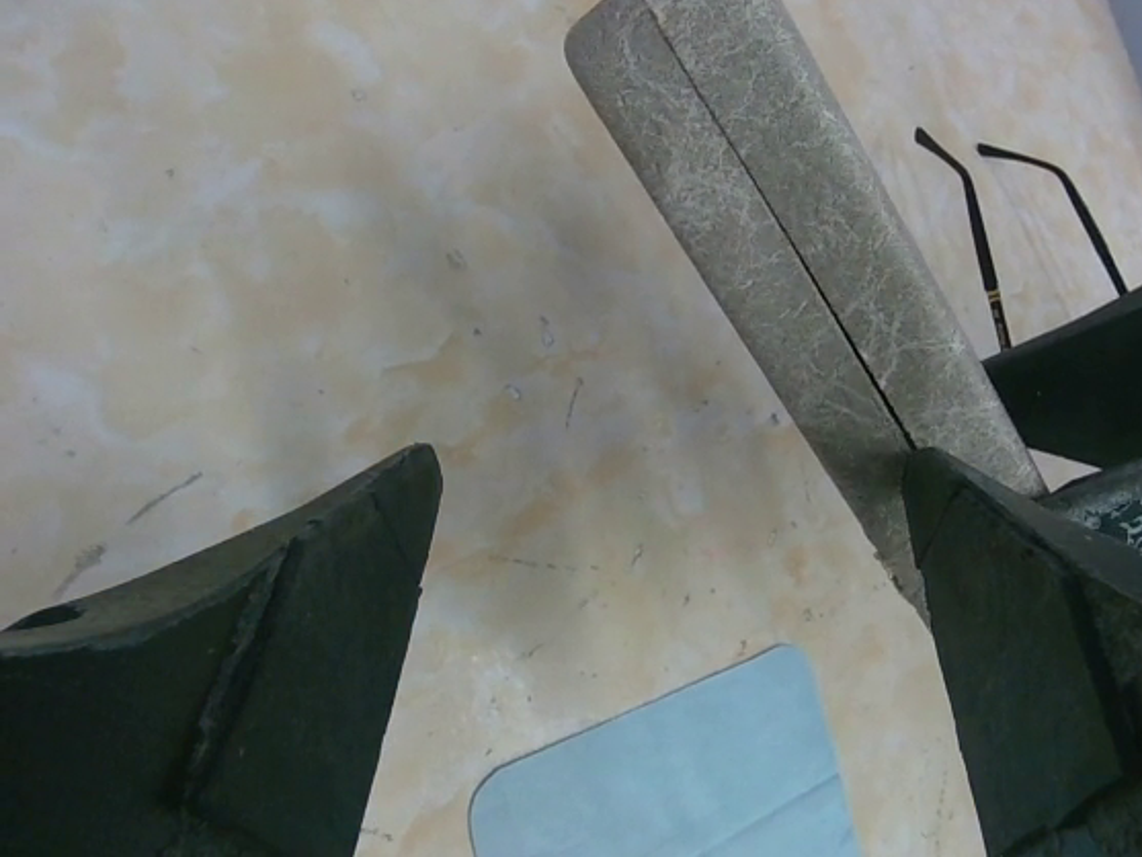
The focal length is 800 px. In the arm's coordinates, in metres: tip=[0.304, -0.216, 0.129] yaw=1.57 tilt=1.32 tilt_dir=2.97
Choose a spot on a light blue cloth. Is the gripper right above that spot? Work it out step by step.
Light blue cloth: pixel (722, 769)
Where the gripper would land: (467, 557)
Offset right in the image ≈ 0.097 m
Offset up in the image ≈ -0.061 m
Image right, in the arm's axes = (cos(yaw), sin(yaw)) = (cos(1.57), sin(1.57)) = (0.001, 1.000)
Image up, in the arm's axes = (-sin(yaw), cos(yaw)) = (-1.000, 0.001)
Move = offset right · image right + offset up · image up = 0.097 · (0.001, 1.000) + (-0.061) · (-1.000, 0.001) = (0.061, 0.097) m
Goal = tip + move = (0.304, -0.216) + (0.061, 0.097) = (0.365, -0.119) m
Distance to move = √(0.061² + 0.097²) = 0.115 m
Lined up (within 0.02 m)? 0.115 ≥ 0.02, so no
